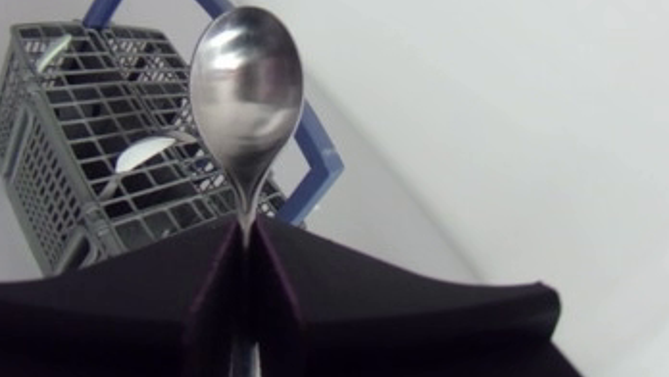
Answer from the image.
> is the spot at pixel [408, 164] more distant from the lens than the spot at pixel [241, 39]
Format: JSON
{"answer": true}
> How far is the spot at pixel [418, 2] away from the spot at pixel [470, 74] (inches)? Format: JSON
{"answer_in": 6.0}
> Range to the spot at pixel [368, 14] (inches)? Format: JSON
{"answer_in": 29.4}
